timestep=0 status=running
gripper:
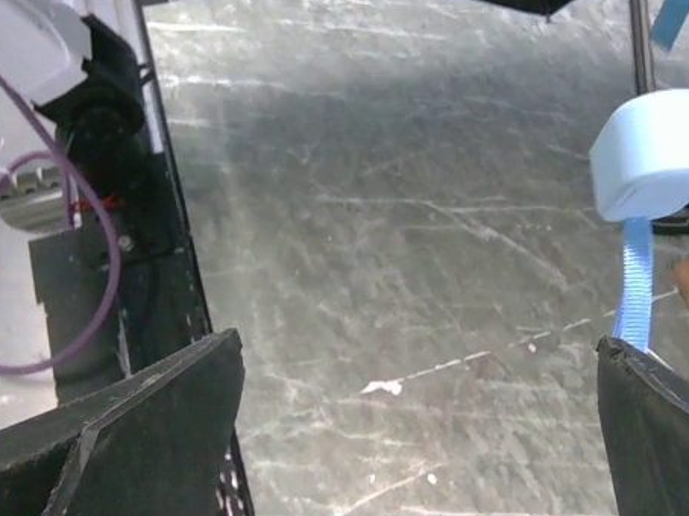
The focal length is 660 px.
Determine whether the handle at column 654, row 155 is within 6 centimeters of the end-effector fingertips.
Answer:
no
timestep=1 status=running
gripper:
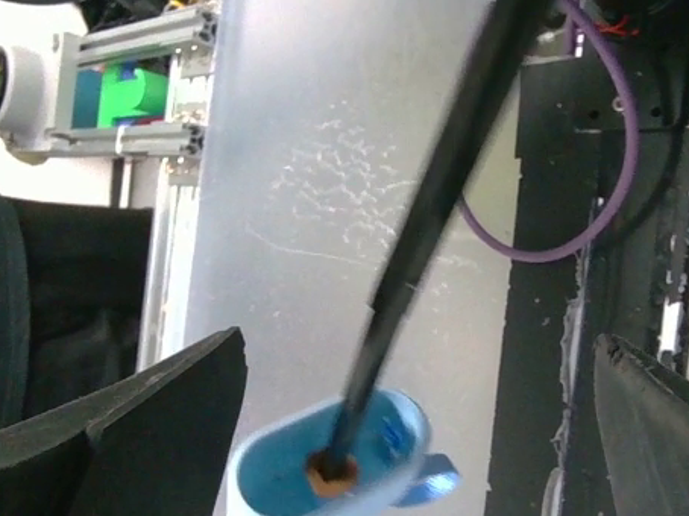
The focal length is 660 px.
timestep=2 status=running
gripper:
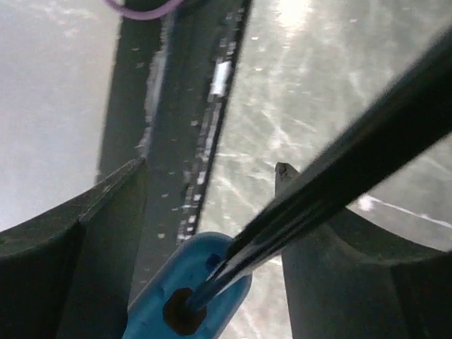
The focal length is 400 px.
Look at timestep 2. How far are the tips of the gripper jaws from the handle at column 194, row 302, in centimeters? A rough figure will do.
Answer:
5
